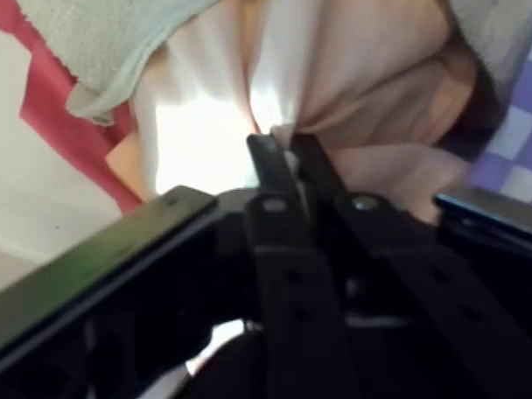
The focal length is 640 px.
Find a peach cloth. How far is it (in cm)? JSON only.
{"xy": [326, 56], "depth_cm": 17.5}
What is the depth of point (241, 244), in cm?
12.3
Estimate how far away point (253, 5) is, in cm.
18.4
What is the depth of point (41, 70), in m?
0.333
